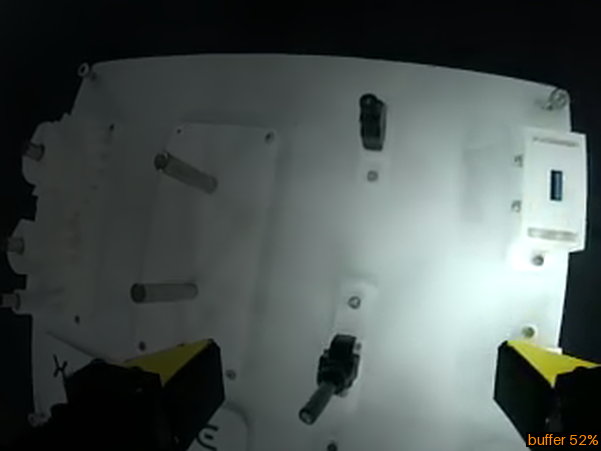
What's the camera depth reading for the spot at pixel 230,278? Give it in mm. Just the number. 175
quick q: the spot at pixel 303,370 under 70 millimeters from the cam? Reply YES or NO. NO.
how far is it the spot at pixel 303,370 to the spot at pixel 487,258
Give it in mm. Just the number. 95
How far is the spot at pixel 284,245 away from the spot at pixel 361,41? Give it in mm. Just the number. 114
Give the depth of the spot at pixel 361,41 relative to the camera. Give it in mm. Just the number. 189
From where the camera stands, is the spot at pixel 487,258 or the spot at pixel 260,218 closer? spot at pixel 487,258
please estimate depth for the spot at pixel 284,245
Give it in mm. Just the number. 176
